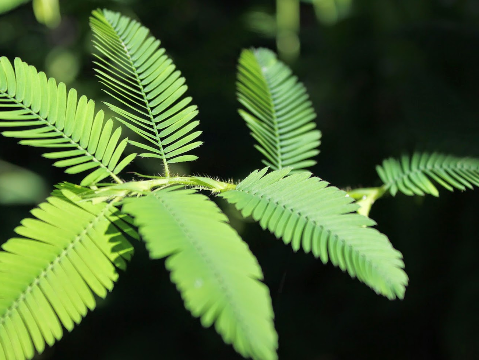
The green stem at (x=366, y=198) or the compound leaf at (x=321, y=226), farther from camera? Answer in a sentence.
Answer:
Depth comparison of the green stem at (x=366, y=198) and the compound leaf at (x=321, y=226): the farther is the green stem.
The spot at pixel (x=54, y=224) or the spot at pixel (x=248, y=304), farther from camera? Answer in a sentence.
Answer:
Depth comparison of the spot at pixel (x=54, y=224) and the spot at pixel (x=248, y=304): the farther is the spot at pixel (x=54, y=224).
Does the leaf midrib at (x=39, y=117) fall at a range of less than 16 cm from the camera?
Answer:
Yes.
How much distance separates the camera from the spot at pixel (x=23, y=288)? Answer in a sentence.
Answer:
Measured from the camera, the spot at pixel (x=23, y=288) is 10.5 cm away.
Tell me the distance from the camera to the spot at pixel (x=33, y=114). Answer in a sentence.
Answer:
Along the camera's viewing axis, the spot at pixel (x=33, y=114) is 11.8 cm out.
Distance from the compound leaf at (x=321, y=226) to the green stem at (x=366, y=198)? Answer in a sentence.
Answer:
Taking depth into account, the green stem at (x=366, y=198) and the compound leaf at (x=321, y=226) are 4.7 cm apart.
